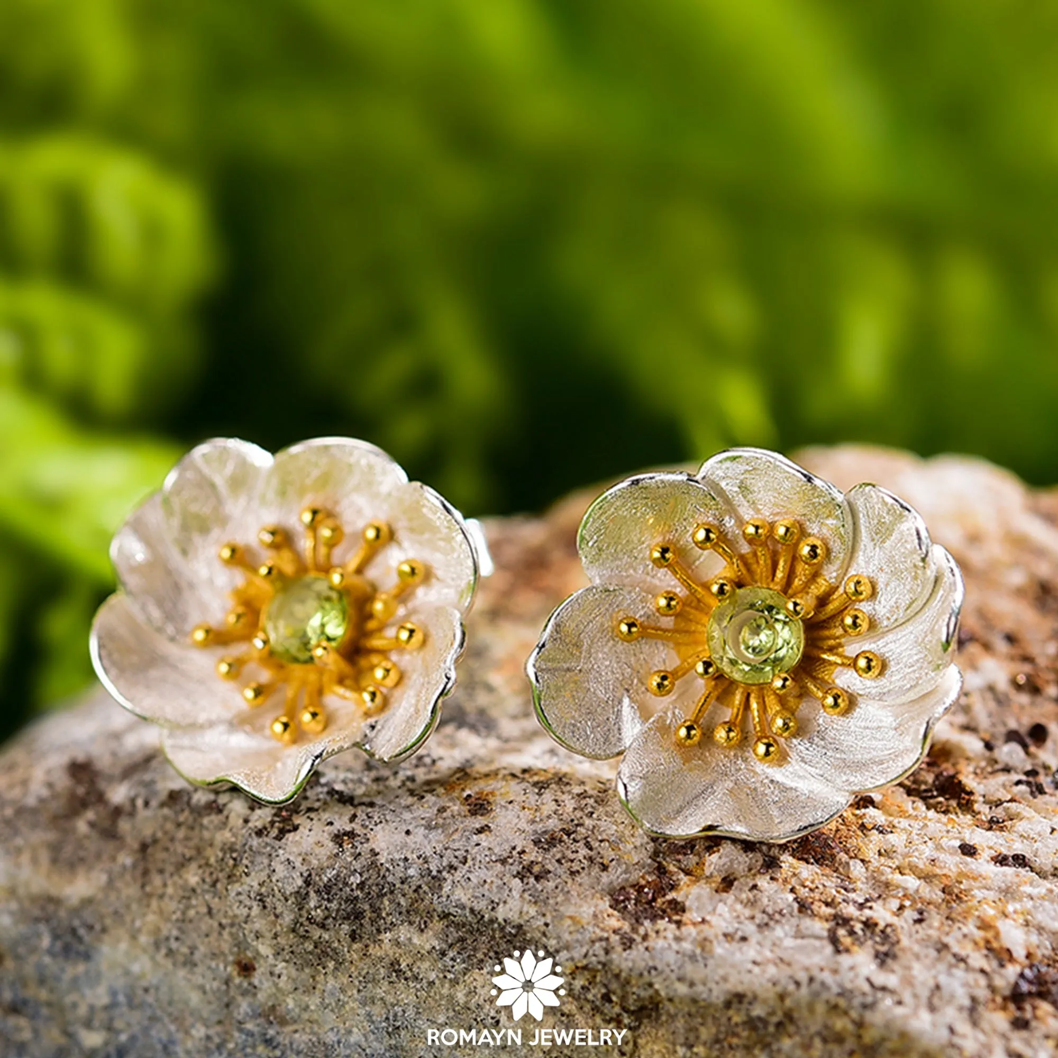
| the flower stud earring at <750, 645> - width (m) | 0.015 |
